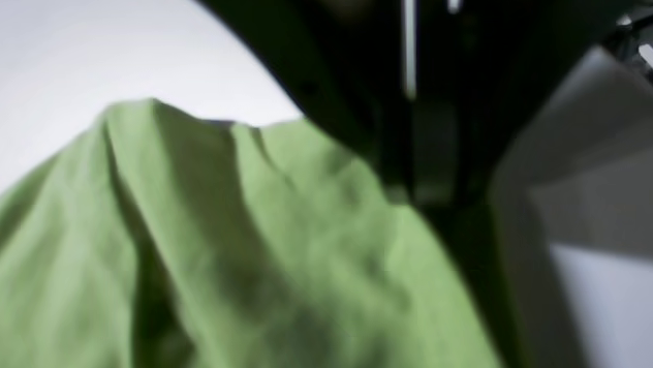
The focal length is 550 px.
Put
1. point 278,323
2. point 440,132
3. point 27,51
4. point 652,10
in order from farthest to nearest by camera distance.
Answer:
point 652,10 → point 27,51 → point 278,323 → point 440,132

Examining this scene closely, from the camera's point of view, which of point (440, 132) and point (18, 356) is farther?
point (18, 356)

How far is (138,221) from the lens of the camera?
0.170 meters

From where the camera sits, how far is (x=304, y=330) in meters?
0.139

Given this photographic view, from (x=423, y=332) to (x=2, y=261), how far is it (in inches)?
5.97

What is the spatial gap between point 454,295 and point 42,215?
5.58 inches

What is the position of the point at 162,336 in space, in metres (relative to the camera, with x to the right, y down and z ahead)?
(-0.042, 0.039, 0.162)

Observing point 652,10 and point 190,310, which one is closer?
point 190,310

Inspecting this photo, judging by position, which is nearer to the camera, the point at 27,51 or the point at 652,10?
the point at 27,51

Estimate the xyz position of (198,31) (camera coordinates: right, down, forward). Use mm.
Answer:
(-42, -50, 186)

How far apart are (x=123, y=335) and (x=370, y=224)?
0.073 m

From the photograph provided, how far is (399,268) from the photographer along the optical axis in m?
0.130

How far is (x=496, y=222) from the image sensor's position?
0.119m

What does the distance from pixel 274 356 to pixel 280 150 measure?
0.051 meters

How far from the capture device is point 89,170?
0.180 meters

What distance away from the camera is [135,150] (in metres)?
0.170

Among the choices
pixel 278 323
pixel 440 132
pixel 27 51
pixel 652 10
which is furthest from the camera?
pixel 652 10

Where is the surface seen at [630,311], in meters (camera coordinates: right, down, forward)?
(0.057, 0.025, 0.101)

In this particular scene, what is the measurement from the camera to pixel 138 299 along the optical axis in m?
0.164

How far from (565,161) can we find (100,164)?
133 mm

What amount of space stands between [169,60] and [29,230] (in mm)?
70

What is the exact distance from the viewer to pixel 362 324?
133 mm

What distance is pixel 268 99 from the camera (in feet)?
0.533
